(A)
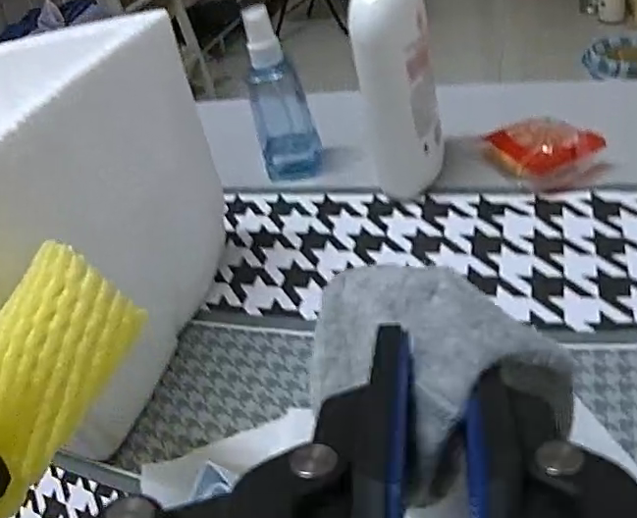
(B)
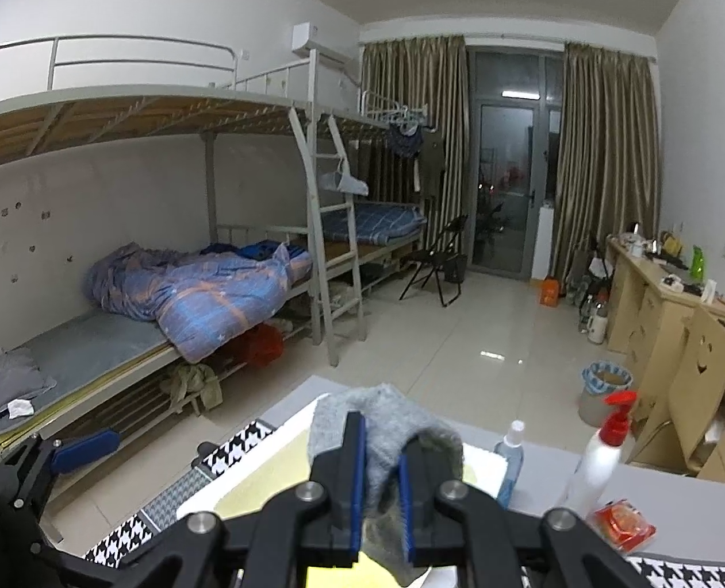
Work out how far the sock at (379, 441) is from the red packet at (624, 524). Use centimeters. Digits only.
40.1
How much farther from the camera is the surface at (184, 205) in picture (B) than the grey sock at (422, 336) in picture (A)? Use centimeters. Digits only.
211.3
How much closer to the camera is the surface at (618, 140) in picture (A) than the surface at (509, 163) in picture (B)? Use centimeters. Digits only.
301.0
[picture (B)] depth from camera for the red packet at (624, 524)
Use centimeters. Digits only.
25.7
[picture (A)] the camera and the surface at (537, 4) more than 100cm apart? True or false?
true
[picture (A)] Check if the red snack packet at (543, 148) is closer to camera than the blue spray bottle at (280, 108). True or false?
true
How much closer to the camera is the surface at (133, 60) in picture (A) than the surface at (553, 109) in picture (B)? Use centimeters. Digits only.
267.9
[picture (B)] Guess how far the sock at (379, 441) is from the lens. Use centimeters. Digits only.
10.3
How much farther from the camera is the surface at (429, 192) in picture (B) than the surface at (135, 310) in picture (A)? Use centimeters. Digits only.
330.8
